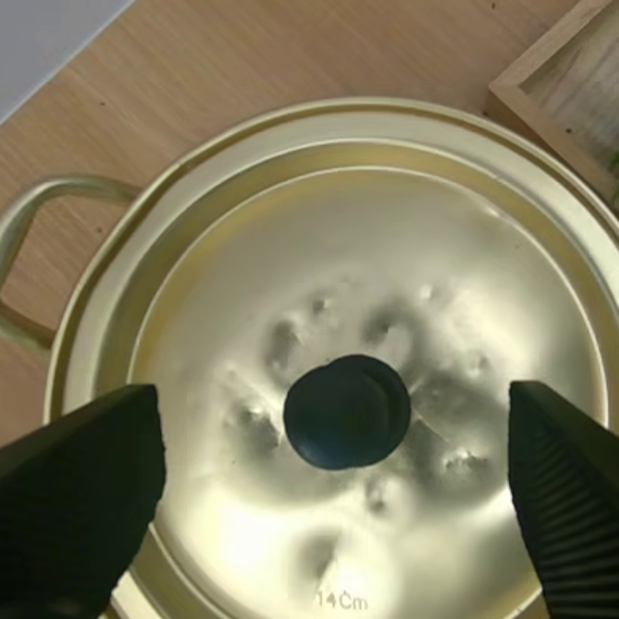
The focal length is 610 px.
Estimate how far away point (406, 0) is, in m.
0.256
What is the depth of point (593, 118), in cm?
23.2
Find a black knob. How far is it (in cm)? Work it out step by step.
Position in the image: (347, 410)
Edge pixels: (327, 364), (367, 464)
Apparent size = sqrt((367 - 327)**2 + (464 - 364)**2) = 108 px
True size ~ 2.4 cm
Depth = focal length * true size / apparent size = 610 * 2.4 / 108 = 13.6 cm
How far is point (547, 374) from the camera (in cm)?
15.9
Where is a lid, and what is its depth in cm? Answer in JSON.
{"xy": [399, 234], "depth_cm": 17.0}
